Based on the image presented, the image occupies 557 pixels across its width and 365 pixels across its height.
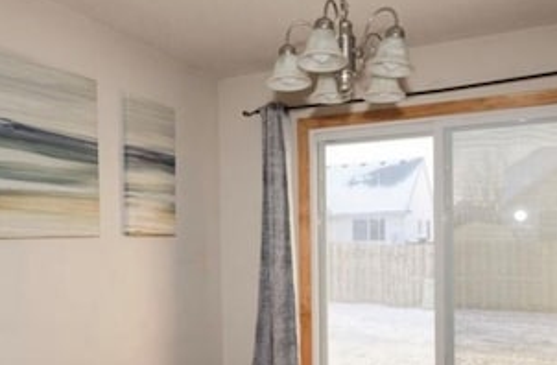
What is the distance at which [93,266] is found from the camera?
2718 millimetres

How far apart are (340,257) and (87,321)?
1745 mm

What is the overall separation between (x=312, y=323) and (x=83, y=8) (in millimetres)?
2391

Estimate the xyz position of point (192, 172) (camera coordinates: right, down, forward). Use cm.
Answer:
(-60, -4, 359)

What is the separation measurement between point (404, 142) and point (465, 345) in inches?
55.4

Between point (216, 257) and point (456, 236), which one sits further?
point (216, 257)

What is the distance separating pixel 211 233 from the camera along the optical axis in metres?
3.74

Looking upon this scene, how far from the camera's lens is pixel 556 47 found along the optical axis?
9.45 feet

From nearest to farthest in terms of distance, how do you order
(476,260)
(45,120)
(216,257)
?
1. (45,120)
2. (476,260)
3. (216,257)

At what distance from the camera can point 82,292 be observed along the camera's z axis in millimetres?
2635

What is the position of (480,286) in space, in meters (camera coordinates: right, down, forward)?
(1.29, 0.67, 3.00)

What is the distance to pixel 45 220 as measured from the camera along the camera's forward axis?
8.07 feet

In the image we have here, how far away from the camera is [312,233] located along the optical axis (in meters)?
3.56

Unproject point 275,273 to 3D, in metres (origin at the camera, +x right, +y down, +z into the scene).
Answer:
(-0.01, 0.65, 3.37)

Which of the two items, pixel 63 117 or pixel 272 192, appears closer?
pixel 63 117

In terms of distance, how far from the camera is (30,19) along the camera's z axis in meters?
2.57

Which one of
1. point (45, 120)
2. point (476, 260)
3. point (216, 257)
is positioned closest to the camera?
point (45, 120)

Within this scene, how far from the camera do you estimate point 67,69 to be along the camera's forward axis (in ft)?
8.91

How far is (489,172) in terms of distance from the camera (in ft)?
10.0

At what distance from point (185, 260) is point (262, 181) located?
784 millimetres

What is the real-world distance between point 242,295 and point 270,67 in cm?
169

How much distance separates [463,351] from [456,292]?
1.28 feet

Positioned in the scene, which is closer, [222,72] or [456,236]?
[456,236]
